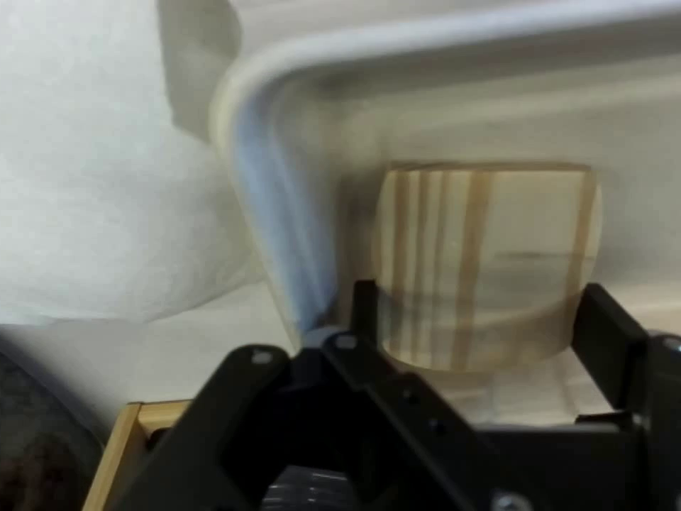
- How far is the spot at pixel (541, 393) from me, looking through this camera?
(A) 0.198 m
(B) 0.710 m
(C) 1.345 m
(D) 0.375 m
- A
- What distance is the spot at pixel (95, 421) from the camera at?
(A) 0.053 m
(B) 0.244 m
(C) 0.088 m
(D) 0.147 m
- B
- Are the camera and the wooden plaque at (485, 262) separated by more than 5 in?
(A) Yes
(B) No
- A
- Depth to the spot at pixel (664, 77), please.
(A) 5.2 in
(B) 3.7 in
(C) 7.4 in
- A
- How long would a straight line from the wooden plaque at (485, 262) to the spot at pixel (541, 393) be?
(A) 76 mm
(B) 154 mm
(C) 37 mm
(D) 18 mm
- A
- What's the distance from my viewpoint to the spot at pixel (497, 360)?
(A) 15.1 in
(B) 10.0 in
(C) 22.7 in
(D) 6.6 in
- D
